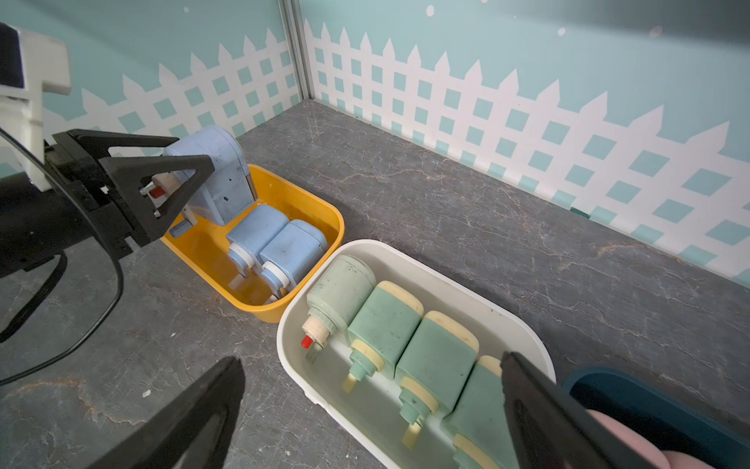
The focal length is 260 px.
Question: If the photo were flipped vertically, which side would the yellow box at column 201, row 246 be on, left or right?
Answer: left

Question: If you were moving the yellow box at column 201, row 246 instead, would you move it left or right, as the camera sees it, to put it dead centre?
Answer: right

